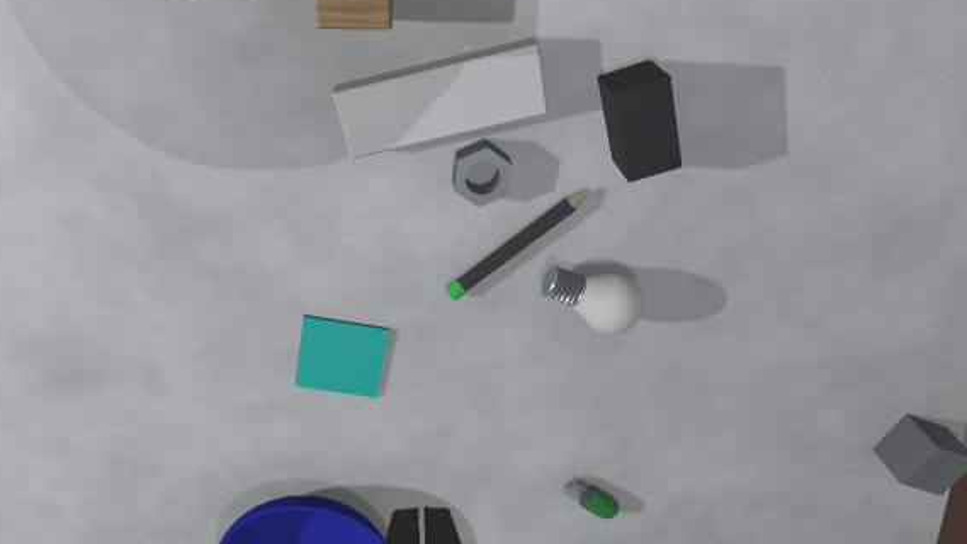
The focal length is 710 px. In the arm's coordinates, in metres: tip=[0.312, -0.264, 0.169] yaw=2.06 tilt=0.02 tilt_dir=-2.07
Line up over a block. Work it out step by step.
Block: pixel (442, 97)
Going straight down, the gripper lands at: (412, 104)
Offset right in the picture: about 0.013 m
Offset up in the picture: about 0.002 m
Picture right, in the arm's axes = (cos(yaw), sin(yaw)) = (cos(2.06), sin(2.06)) = (-0.470, 0.883)
Picture up, in the arm's axes = (-sin(yaw), cos(yaw)) = (-0.883, -0.470)
Move = offset right * picture right + offset up * picture up = 0.013 * (-0.470, 0.883) + 0.002 * (-0.883, -0.470) = (-0.008, 0.011) m
New position = tip + move = (0.312, -0.264) + (-0.008, 0.011) = (0.304, -0.253) m
Length of the move = sqrt((-0.008)^2 + 0.011^2) = 0.014 m
Lined up before moving (within 0.02 m)? 0.014 < 0.02, so yes
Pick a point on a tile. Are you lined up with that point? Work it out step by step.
Tile: pixel (340, 356)
Going straight down, the gripper lands at: (412, 104)
Offset right in the picture: about -0.045 m
Offset up in the picture: about -0.142 m
Picture right, in the arm's axes = (cos(yaw), sin(yaw)) = (cos(2.06), sin(2.06)) = (-0.470, 0.883)
Picture up, in the arm's axes = (-sin(yaw), cos(yaw)) = (-0.883, -0.470)
Move = offset right * picture right + offset up * picture up = -0.045 * (-0.470, 0.883) + (-0.142) * (-0.883, -0.470) = (0.147, 0.027) m
New position = tip + move = (0.312, -0.264) + (0.147, 0.027) = (0.459, -0.237) m
Length of the move = sqrt(0.147^2 + 0.027^2) = 0.149 m
Lined up (within 0.02 m)? 0.149 >= 0.02, so no
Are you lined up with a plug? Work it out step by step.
Plug: pixel (592, 498)
Going straight down, the gripper lands at: (412, 104)
Offset right in the picture: about 0.105 m
Offset up in the picture: about -0.251 m
Picture right, in the arm's axes = (cos(yaw), sin(yaw)) = (cos(2.06), sin(2.06)) = (-0.470, 0.883)
Picture up, in the arm's axes = (-sin(yaw), cos(yaw)) = (-0.883, -0.470)
Move = offset right * picture right + offset up * picture up = 0.105 * (-0.470, 0.883) + (-0.251) * (-0.883, -0.470) = (0.172, 0.211) m
New position = tip + move = (0.312, -0.264) + (0.172, 0.211) = (0.484, -0.053) m
Length of the move = sqrt(0.172^2 + 0.211^2) = 0.272 m
Lined up (within 0.02 m)? 0.272 >= 0.02, so no
